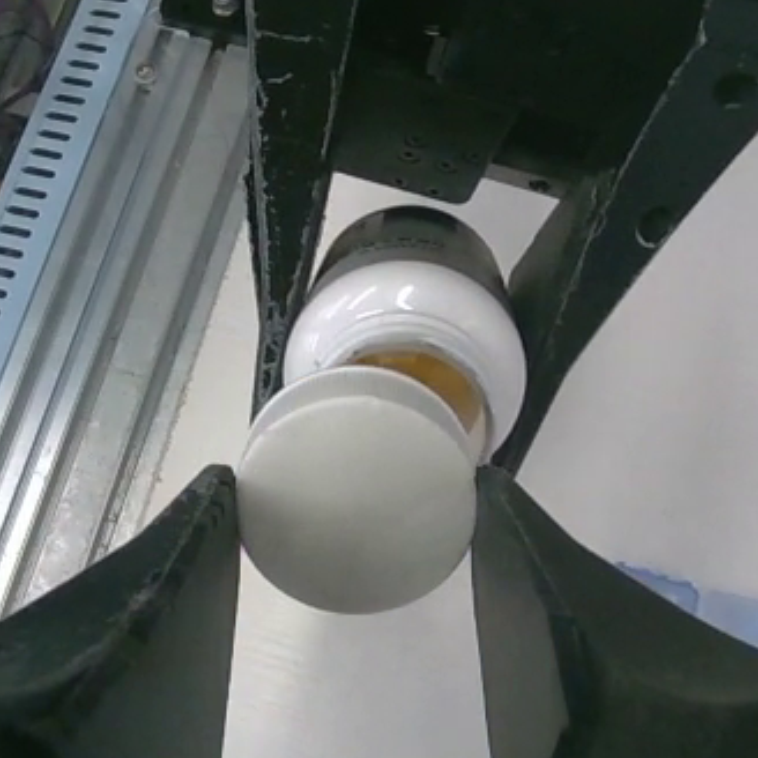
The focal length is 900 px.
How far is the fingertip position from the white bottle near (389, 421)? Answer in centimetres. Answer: 1.9
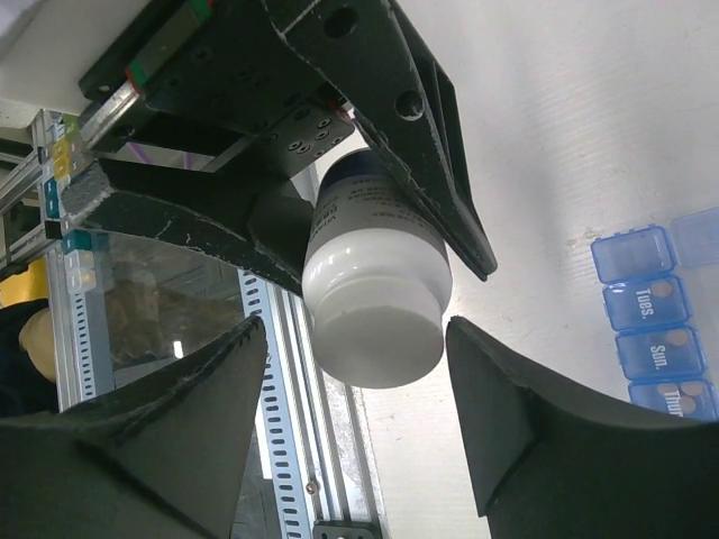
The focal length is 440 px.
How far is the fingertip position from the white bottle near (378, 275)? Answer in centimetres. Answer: 3.0
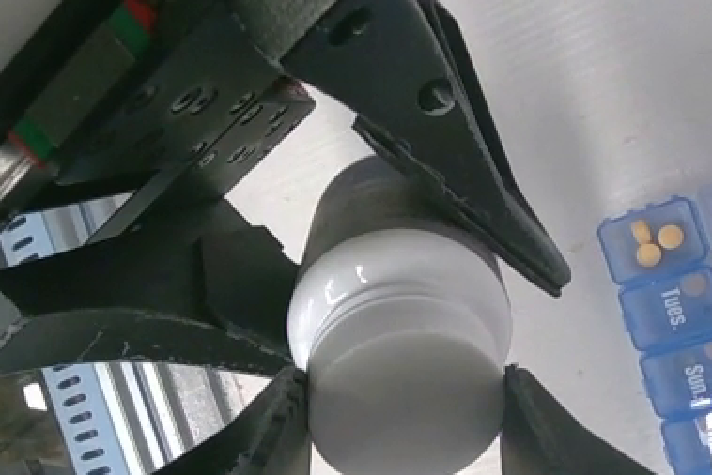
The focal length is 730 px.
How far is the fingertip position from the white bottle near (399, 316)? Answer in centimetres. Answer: 2.1
